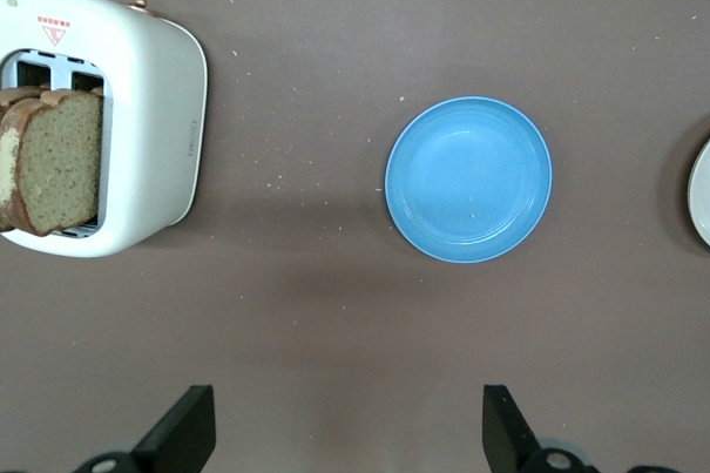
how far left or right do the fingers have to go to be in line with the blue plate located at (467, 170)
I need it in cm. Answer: 11.6 cm right
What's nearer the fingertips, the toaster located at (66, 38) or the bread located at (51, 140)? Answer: the bread
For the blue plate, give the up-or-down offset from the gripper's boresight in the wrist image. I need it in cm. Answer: 9.0 cm up
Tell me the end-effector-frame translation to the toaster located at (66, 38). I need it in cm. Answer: 23.7 cm left, 19.0 cm up and 20.8 cm forward
